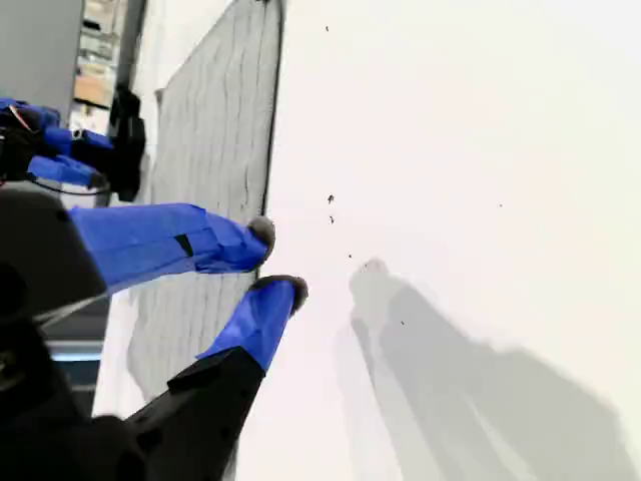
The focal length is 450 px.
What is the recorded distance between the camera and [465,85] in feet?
0.440

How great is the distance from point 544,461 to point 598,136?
0.073 m

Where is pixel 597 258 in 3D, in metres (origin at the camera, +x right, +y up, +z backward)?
(0.059, -0.004, -0.098)

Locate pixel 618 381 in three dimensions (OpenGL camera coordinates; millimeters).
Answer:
(59, -28, -91)

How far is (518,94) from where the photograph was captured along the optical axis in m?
0.119

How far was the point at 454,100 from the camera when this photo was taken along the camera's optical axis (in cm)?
13.7

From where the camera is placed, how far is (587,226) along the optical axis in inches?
3.94

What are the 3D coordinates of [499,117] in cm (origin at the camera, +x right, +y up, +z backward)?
(4.7, 3.3, -12.3)

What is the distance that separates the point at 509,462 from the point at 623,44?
9.8cm

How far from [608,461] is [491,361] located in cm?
3.2

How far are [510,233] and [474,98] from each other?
4.2cm

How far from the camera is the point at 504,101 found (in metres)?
0.122

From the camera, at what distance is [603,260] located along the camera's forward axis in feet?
0.317

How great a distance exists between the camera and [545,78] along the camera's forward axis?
0.371 feet

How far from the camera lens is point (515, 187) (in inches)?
4.56

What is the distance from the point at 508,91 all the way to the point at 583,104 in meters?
0.022

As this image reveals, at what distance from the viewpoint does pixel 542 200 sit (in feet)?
0.359
